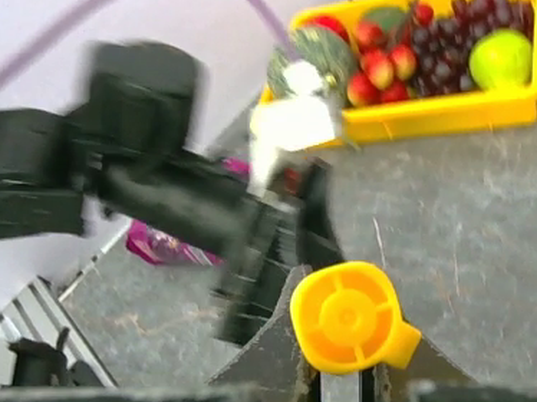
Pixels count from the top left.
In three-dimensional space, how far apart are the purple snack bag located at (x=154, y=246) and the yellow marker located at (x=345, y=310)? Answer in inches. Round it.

about 26in

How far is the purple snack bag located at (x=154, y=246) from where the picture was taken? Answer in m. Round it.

about 0.70m

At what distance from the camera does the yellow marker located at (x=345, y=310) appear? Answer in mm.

about 90mm

